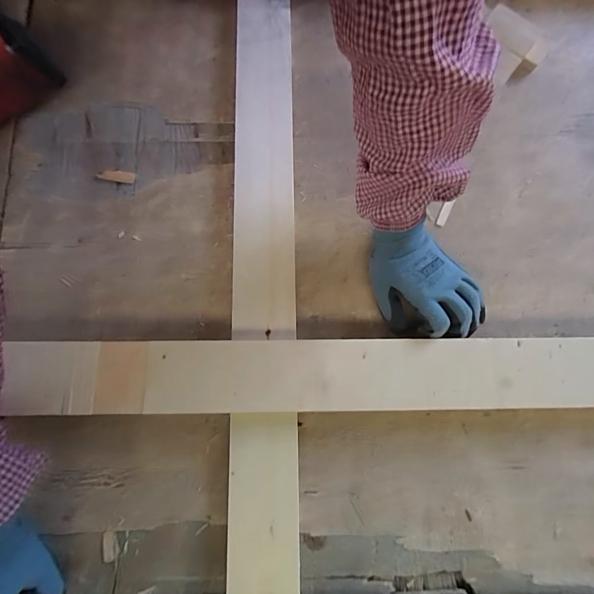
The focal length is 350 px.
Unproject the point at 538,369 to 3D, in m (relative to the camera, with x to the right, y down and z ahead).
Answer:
(0.250, 0.074, 0.361)

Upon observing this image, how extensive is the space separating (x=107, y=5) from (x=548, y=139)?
0.61 meters

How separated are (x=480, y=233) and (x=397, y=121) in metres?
0.23

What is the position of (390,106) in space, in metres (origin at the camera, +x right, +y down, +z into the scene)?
(0.067, -0.136, 0.249)

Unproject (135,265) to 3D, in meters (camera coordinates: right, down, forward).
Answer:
(-0.190, -0.037, 0.411)

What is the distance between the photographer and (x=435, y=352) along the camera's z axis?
36.1 cm

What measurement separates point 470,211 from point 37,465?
51.7cm

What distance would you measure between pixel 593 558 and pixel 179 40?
2.525 feet

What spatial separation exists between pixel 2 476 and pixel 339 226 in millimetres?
391

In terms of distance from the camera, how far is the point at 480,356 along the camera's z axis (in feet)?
1.19

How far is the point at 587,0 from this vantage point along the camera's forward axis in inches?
19.75

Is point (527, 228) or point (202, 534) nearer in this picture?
point (202, 534)

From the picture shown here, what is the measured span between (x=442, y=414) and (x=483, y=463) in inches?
2.55

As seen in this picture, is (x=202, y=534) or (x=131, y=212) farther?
(x=131, y=212)

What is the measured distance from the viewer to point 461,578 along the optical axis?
351 mm

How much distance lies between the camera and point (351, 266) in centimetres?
41.8

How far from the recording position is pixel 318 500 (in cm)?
36.3

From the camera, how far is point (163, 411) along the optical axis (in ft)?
1.12

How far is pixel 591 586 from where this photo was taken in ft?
1.15

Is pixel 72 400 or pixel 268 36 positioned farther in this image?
pixel 268 36

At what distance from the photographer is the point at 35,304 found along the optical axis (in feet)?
1.28
